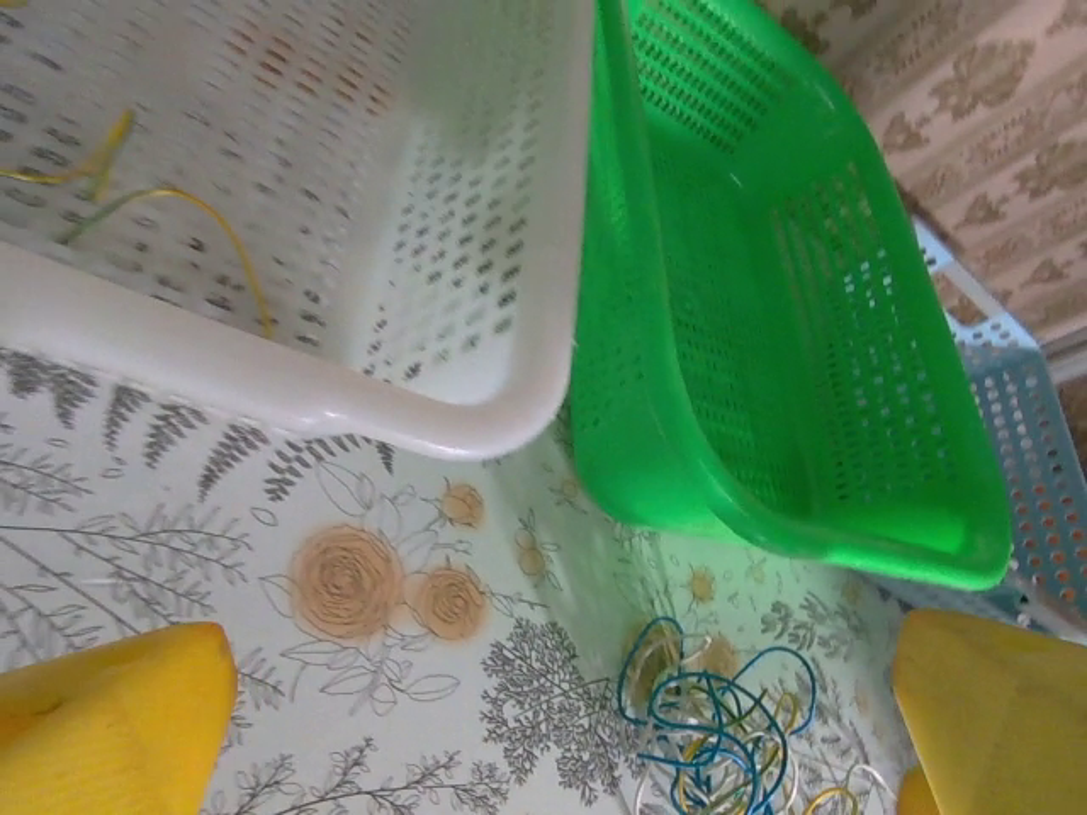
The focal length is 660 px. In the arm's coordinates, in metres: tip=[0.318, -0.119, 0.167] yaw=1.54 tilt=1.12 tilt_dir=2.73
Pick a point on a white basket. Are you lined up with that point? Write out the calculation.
White basket: at (386, 148)
Where the gripper would land, going straight down: (261, 729)
Gap right in the image ≈ 0.002 m
Gap up in the image ≈ 0.249 m
Image right, in the arm's axes = (cos(yaw), sin(yaw)) = (cos(1.54), sin(1.54)) = (0.031, 1.000)
Image up, in the arm's axes = (-sin(yaw), cos(yaw)) = (-1.000, 0.031)
Move = gap right · image right + gap up · image up = 0.002 · (0.031, 1.000) + 0.249 · (-1.000, 0.031) = (-0.249, 0.010) m
Target = tip + move = (0.318, -0.119) + (-0.249, 0.010) = (0.069, -0.109) m
Length of the move = √((-0.249)² + 0.010²) = 0.249 m
Lined up (within 0.02 m)? 0.249 ≥ 0.02, so no
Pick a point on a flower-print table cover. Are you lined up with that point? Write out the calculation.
Flower-print table cover: at (432, 618)
Where the gripper would land, going straight down: (261, 729)
Gap right in the image ≈ 0.053 m
Gap up in the image ≈ 0.040 m
Image right, in the arm's axes = (cos(yaw), sin(yaw)) = (cos(1.54), sin(1.54)) = (0.031, 1.000)
Image up, in the arm's axes = (-sin(yaw), cos(yaw)) = (-1.000, 0.031)
Move = gap right · image right + gap up · image up = 0.053 · (0.031, 1.000) + 0.040 · (-1.000, 0.031) = (-0.038, 0.054) m
Target = tip + move = (0.318, -0.119) + (-0.038, 0.054) = (0.280, -0.065) m
Length of the move = √((-0.038)² + 0.054²) = 0.066 m
Lined up (within 0.02 m)? 0.066 ≥ 0.02, so no
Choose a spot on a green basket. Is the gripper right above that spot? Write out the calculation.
Green basket: at (771, 391)
Where the gripper would land, going straight down: (261, 729)
Gap right in the image ≈ 0.280 m
Gap up in the image ≈ 0.212 m
Image right, in the arm's axes = (cos(yaw), sin(yaw)) = (cos(1.54), sin(1.54)) = (0.031, 1.000)
Image up, in the arm's axes = (-sin(yaw), cos(yaw)) = (-1.000, 0.031)
Move = gap right · image right + gap up · image up = 0.280 · (0.031, 1.000) + 0.212 · (-1.000, 0.031) = (-0.203, 0.287) m
Target = tip + move = (0.318, -0.119) + (-0.203, 0.287) = (0.115, 0.168) m
Length of the move = √((-0.203)² + 0.287²) = 0.352 m
Lined up (within 0.02 m)? 0.352 ≥ 0.02, so no
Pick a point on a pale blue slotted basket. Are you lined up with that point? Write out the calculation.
Pale blue slotted basket: at (1040, 595)
Where the gripper would land, going straight down: (261, 729)
Gap right in the image ≈ 0.391 m
Gap up in the image ≈ 0.077 m
Image right, in the arm's axes = (cos(yaw), sin(yaw)) = (cos(1.54), sin(1.54)) = (0.031, 1.000)
Image up, in the arm's axes = (-sin(yaw), cos(yaw)) = (-1.000, 0.031)
Move = gap right · image right + gap up · image up = 0.391 · (0.031, 1.000) + 0.077 · (-1.000, 0.031) = (-0.065, 0.393) m
Target = tip + move = (0.318, -0.119) + (-0.065, 0.393) = (0.253, 0.274) m
Length of the move = √((-0.065)² + 0.393²) = 0.398 m
Lined up (within 0.02 m)? 0.398 ≥ 0.02, so no
